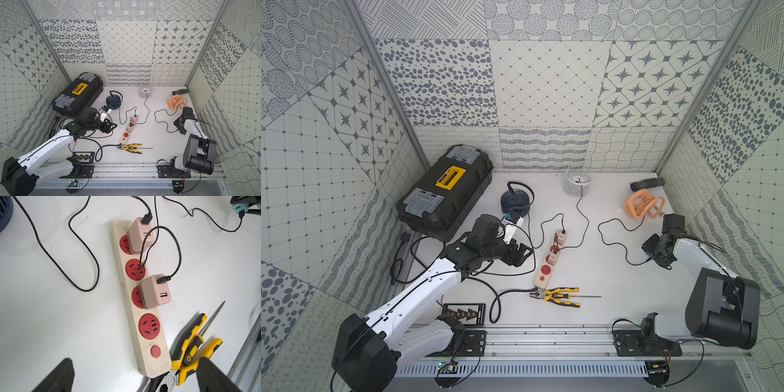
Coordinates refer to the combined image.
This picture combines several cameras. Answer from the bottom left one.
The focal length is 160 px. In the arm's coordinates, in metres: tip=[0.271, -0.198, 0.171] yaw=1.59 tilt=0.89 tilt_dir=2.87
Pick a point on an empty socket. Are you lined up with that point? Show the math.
Empty socket: at (149, 327)
Where the gripper would land if it went straight down: (100, 351)
Offset right in the image ~ 0.068 m
Offset up in the image ~ 0.032 m
Image right, in the arm's axes = (cos(yaw), sin(yaw)) = (cos(1.59), sin(1.59)) = (-0.019, 1.000)
Image up, in the arm's axes = (-sin(yaw), cos(yaw)) = (-1.000, -0.019)
Move = offset right * image right + offset up * image up = 0.068 * (-0.019, 1.000) + 0.032 * (-1.000, -0.019) = (-0.033, 0.067) m
Goal = tip + move = (0.271, -0.198) + (-0.033, 0.067) = (0.238, -0.131) m
Distance to move = sqrt((-0.033)**2 + 0.067**2) = 0.075 m
Lined up (within 0.02 m)? 0.075 >= 0.02, so no
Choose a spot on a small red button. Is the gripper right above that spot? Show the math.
Small red button: at (156, 352)
Where the gripper would land if it went straight down: (100, 351)
Offset right in the image ~ 0.077 m
Offset up in the image ~ -0.001 m
Image right, in the arm's axes = (cos(yaw), sin(yaw)) = (cos(1.59), sin(1.59)) = (-0.019, 1.000)
Image up, in the arm's axes = (-sin(yaw), cos(yaw)) = (-1.000, -0.019)
Move = offset right * image right + offset up * image up = 0.077 * (-0.019, 1.000) + (-0.001) * (-1.000, -0.019) = (0.000, 0.077) m
Goal = tip + move = (0.271, -0.198) + (0.000, 0.077) = (0.271, -0.121) m
Distance to move = sqrt(0.000**2 + 0.077**2) = 0.077 m
Lined up (within 0.02 m)? 0.077 >= 0.02, so no
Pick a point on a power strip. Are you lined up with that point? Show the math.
Power strip: at (157, 366)
Where the gripper would land if it went straight down: (100, 351)
Offset right in the image ~ 0.079 m
Offset up in the image ~ -0.020 m
Image right, in the arm's axes = (cos(yaw), sin(yaw)) = (cos(1.59), sin(1.59)) = (-0.019, 1.000)
Image up, in the arm's axes = (-sin(yaw), cos(yaw)) = (-1.000, -0.019)
Move = offset right * image right + offset up * image up = 0.079 * (-0.019, 1.000) + (-0.020) * (-1.000, -0.019) = (0.018, 0.079) m
Goal = tip + move = (0.271, -0.198) + (0.018, 0.079) = (0.289, -0.119) m
Distance to move = sqrt(0.018**2 + 0.079**2) = 0.081 m
Lined up (within 0.02 m)? 0.081 >= 0.02, so no
